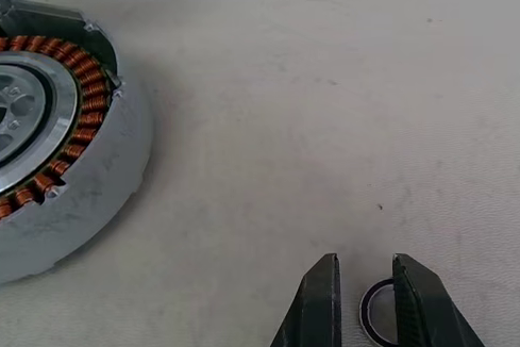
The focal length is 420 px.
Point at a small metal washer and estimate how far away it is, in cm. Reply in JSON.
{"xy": [381, 315], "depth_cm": 10.9}
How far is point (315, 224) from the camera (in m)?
0.124
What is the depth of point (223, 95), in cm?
15.1
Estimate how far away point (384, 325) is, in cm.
10.8
